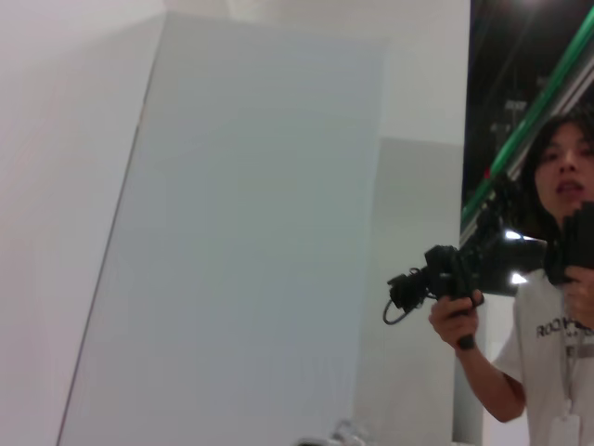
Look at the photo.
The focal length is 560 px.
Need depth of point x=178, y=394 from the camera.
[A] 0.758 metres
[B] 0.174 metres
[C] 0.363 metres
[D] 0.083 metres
A
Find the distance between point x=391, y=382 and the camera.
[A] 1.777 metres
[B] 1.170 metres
A
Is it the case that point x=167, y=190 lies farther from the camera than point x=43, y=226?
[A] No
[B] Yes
B
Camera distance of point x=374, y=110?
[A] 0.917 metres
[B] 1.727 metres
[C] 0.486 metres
A
